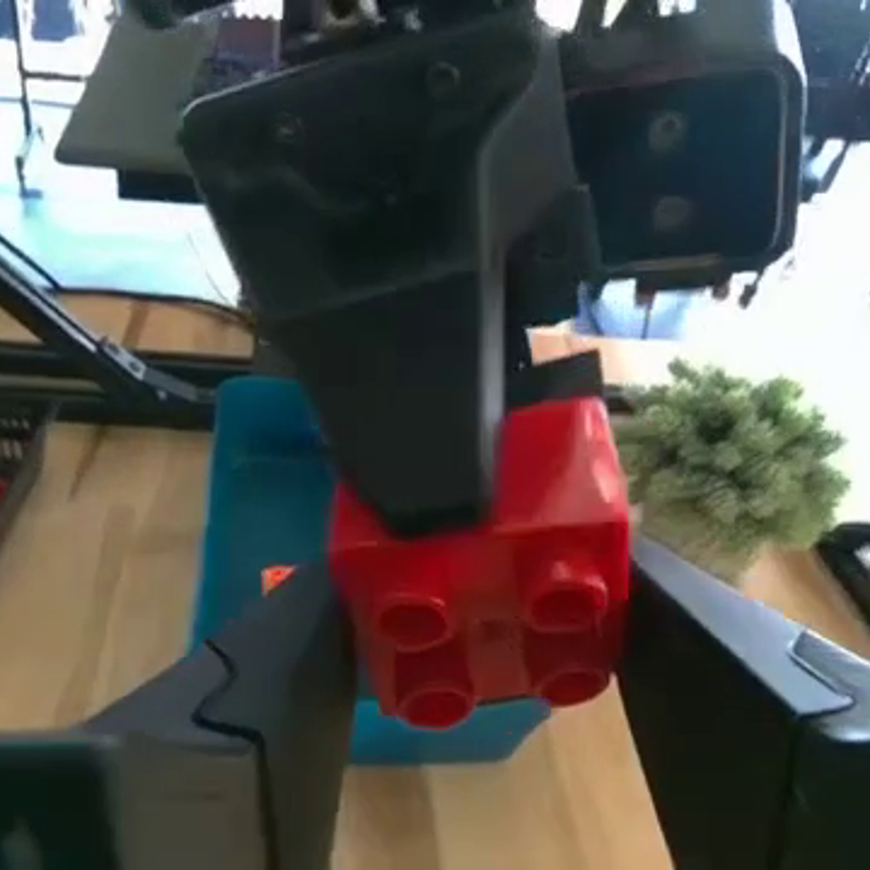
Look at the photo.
Prompt: Distance between end-effector fingertips and the red block at (489, 602)? No need to be exact. Reply in plain English.
Response: The straight-line distance between the gripper tips and the red block at (489, 602) is 17 millimeters.

